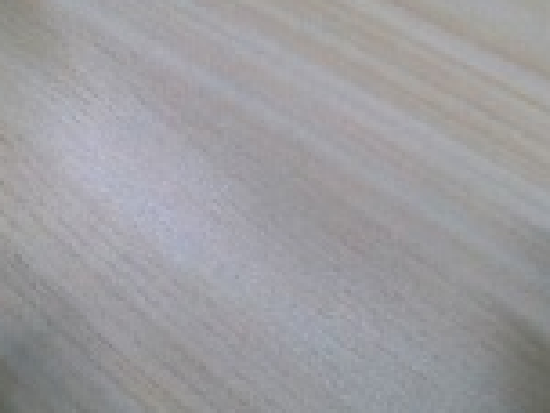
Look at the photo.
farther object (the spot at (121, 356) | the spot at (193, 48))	the spot at (193, 48)
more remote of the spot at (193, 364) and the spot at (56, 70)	the spot at (56, 70)
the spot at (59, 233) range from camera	11.1 centimetres
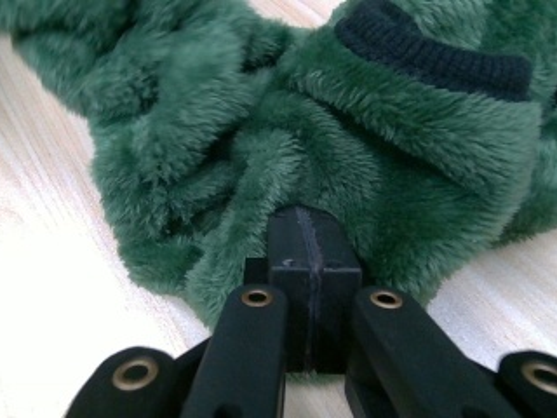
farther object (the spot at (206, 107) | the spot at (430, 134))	the spot at (206, 107)
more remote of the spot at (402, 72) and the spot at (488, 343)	the spot at (488, 343)
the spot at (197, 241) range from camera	9.1 centimetres
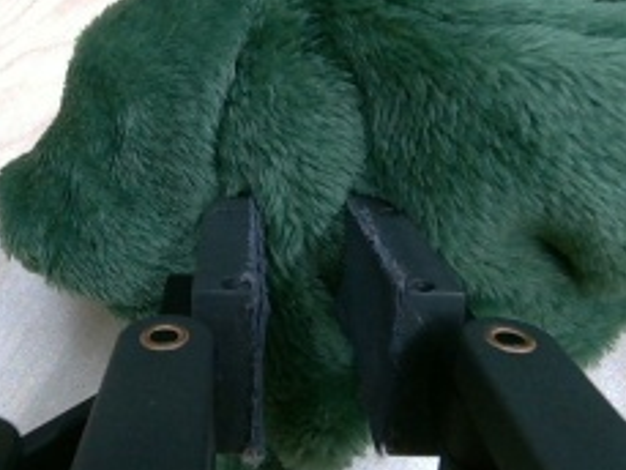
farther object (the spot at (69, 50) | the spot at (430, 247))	the spot at (69, 50)
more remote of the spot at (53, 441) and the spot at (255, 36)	the spot at (255, 36)
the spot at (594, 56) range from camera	9.6 centimetres
